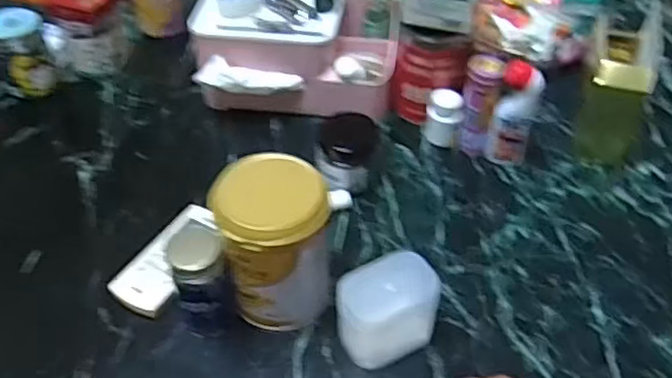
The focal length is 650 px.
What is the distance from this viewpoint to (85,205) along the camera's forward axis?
29.16 inches

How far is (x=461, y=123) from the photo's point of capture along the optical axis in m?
0.78

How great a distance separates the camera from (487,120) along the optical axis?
2.467ft

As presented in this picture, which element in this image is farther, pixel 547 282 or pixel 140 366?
pixel 547 282

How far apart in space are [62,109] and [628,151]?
0.72 m

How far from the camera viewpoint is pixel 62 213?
731mm

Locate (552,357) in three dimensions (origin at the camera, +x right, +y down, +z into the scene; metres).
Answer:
(0.200, 0.156, 0.599)

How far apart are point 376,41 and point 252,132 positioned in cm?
19.3

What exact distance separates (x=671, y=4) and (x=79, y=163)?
3.060ft

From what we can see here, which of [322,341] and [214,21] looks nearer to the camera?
[322,341]

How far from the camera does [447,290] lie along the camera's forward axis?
65.1 cm

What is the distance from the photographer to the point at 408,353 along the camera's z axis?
594mm

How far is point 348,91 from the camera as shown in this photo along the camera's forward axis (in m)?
0.83

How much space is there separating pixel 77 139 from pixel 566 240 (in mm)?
599

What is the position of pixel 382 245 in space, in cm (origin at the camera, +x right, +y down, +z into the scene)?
(4.9, 6.0, 69.0)

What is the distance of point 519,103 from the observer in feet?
2.36

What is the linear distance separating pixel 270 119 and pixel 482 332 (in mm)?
388

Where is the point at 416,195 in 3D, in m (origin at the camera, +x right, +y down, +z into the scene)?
(0.091, 0.008, 0.742)

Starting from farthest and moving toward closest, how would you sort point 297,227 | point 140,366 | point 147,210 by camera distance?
point 147,210 → point 140,366 → point 297,227

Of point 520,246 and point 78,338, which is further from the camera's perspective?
point 520,246

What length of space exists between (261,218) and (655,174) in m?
0.49

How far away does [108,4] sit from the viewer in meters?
0.85

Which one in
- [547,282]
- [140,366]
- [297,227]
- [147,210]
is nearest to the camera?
[297,227]
